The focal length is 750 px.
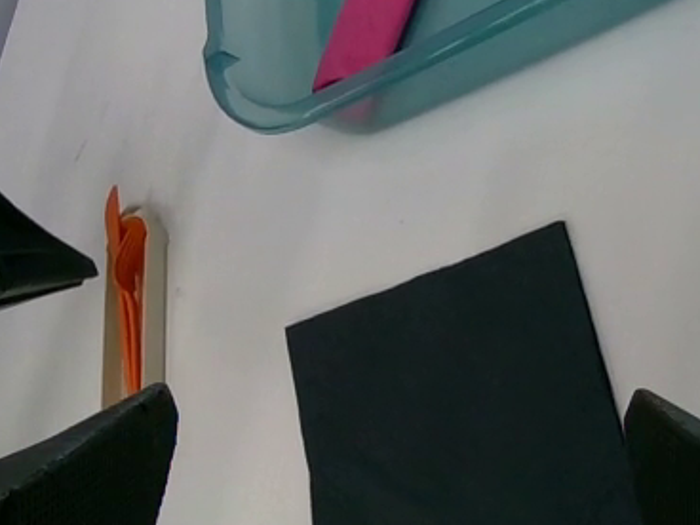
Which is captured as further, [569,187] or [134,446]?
[569,187]

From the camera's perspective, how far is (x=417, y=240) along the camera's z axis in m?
0.453

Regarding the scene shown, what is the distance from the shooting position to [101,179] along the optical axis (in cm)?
66.5

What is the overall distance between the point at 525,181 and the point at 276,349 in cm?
19.8

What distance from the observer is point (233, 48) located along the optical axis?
0.486 meters

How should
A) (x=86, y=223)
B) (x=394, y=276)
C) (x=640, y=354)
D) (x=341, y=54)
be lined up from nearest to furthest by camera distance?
(x=640, y=354) → (x=394, y=276) → (x=341, y=54) → (x=86, y=223)

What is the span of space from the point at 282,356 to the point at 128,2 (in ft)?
1.309

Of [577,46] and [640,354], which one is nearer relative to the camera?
[640,354]

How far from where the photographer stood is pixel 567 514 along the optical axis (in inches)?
14.08

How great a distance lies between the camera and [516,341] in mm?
397

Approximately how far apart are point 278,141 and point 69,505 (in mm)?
458

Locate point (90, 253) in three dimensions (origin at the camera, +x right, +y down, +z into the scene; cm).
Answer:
(-21.8, -0.6, 65.0)

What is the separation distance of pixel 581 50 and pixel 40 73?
22.19 inches

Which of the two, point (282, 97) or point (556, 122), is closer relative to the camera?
point (556, 122)

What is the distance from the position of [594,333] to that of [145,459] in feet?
0.949

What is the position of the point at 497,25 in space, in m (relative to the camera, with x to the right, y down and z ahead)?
(0.072, -0.114, 0.362)

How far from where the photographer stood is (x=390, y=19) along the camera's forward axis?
480 mm

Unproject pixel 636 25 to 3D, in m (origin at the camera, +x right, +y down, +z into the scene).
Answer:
(0.157, -0.130, 0.402)

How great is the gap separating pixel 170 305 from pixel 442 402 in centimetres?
24.9

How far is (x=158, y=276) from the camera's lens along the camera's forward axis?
579 millimetres

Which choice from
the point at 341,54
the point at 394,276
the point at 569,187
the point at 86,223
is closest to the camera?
the point at 569,187

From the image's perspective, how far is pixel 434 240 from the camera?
1.463 ft

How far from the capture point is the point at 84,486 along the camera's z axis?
0.358 ft
